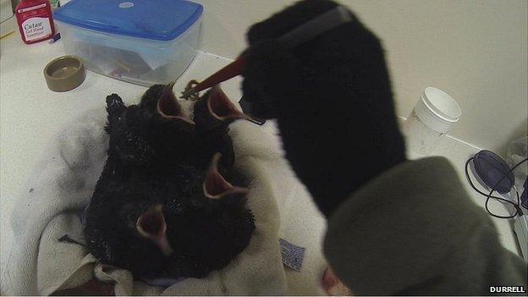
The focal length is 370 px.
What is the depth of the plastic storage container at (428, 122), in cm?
66.0
